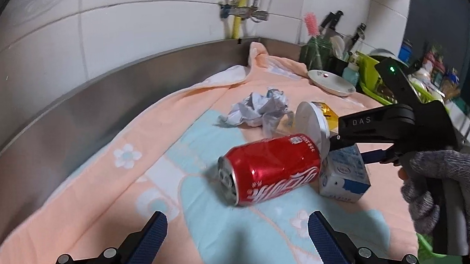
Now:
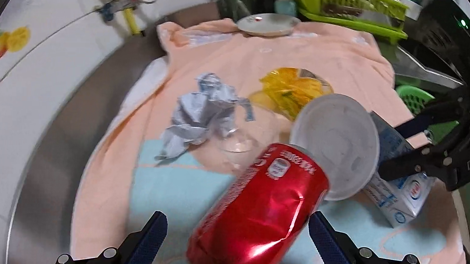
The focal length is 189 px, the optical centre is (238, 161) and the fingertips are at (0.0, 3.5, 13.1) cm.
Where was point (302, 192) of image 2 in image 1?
[303, 156]
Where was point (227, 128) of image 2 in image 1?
[272, 125]
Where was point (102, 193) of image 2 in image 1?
[166, 118]
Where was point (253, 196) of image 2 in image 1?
[274, 145]
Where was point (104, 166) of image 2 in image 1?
[175, 105]
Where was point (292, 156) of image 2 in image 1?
[305, 139]
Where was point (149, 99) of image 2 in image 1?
[225, 86]
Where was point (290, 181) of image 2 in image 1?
[299, 148]
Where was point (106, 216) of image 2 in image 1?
[161, 131]
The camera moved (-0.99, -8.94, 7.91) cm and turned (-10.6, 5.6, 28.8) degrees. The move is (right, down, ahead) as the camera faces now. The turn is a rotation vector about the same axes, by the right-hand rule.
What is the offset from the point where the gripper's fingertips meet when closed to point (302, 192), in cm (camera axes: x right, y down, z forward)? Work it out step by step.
In image 1: (303, 156)
Lens distortion: small
With the camera's turn undone = (303, 156) rotated by (10.6, -5.6, -28.8) degrees = (266, 96)
Shift in y = 96 - 192 = -96 px
Pixels from centre = 96 - 161 = -65 px
Depth = (focal length * move down - pixels from centre * move ahead) / shift = (189 * (-8.94) - (-65) * 7.91) / (-96) = (-1689.66 - (-514.15)) / (-96) = -1175.51 / (-96) = 12.2 cm
Right of the camera ≈ 4.4 cm
Down from the camera ≈ 2.1 cm
Offset = (right, down, depth) - fingertips = (4.4, 2.1, 12.2) - (0.0, 3.5, 13.1) = (4.4, -1.4, -0.9) cm
If I closed now, would that point be between the fingertips? maybe
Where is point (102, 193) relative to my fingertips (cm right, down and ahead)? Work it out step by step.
In image 1: (166, 118)
Lens distortion: too large to triangulate
Depth ≈ 18.9 cm
Right of the camera ≈ -17.1 cm
Down from the camera ≈ 3.9 cm
Offset = (right, down, depth) - fingertips = (-17.1, 3.9, 18.9) - (0.0, 3.5, 13.1) = (-17.1, 0.4, 5.8) cm
If I closed now, would that point be between the fingertips? no
